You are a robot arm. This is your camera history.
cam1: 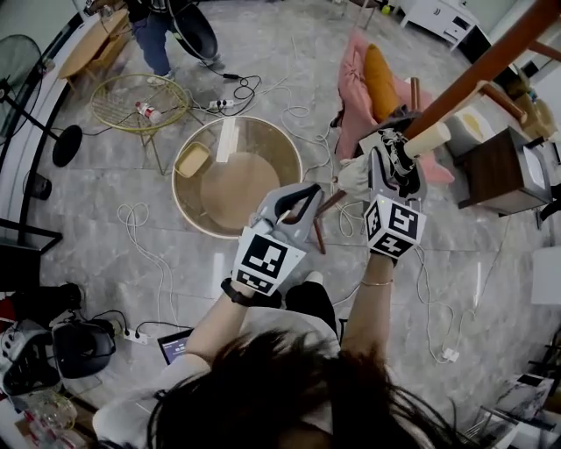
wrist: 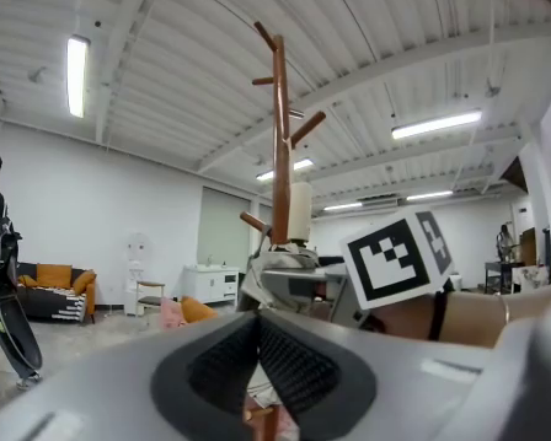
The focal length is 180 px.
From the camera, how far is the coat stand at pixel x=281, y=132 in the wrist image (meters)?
The coat stand at pixel x=281, y=132 in the wrist image sits about 0.35m away.
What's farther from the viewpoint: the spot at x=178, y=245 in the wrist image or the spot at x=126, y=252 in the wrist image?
The spot at x=178, y=245 in the wrist image is more distant.
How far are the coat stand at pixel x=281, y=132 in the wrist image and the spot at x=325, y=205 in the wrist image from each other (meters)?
Roughly 4.87m in a straight line.
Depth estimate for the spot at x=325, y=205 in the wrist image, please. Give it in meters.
Roughly 5.02m from the viewpoint.
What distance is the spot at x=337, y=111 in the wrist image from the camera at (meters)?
The camera is 2.15m from the spot at x=337, y=111 in the wrist image.
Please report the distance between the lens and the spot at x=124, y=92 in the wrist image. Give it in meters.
1.51m from the camera.
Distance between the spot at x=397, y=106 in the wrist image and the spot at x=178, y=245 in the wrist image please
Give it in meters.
Somewhere around 4.04m.
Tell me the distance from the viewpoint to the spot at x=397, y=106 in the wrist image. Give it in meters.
Estimated at 1.94m.
